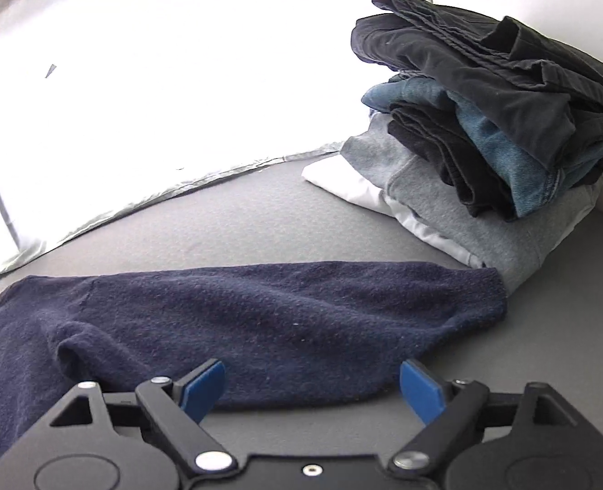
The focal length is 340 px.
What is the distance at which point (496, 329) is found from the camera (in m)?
0.21

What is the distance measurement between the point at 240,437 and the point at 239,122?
1.687ft

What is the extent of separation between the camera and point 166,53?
43.9 centimetres

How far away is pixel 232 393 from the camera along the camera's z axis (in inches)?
7.67

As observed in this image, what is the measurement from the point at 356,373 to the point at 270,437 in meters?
0.07

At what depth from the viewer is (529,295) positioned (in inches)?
9.26

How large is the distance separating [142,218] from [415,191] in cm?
37.6

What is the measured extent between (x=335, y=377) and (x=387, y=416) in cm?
4.1

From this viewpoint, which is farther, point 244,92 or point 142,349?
point 244,92

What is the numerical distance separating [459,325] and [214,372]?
165mm

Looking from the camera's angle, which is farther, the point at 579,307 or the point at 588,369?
the point at 579,307

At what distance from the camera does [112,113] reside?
0.45 metres

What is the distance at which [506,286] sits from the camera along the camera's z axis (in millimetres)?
235

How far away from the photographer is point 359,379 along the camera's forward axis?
7.56 inches

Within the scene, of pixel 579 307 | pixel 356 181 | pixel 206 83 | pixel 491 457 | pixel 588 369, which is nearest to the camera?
pixel 491 457

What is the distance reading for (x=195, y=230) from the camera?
0.40 meters

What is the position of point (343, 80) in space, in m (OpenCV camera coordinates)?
(0.075, -0.313, 0.580)

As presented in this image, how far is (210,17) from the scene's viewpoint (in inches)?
17.07

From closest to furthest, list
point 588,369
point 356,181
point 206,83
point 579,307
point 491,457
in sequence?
point 491,457
point 588,369
point 579,307
point 356,181
point 206,83

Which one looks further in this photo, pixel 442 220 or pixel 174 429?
pixel 442 220

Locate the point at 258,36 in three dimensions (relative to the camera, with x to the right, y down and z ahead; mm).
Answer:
(-75, -351, 486)

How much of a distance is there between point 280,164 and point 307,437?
45.3 centimetres

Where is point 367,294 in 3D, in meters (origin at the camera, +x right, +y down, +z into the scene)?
(0.048, 0.035, 0.240)
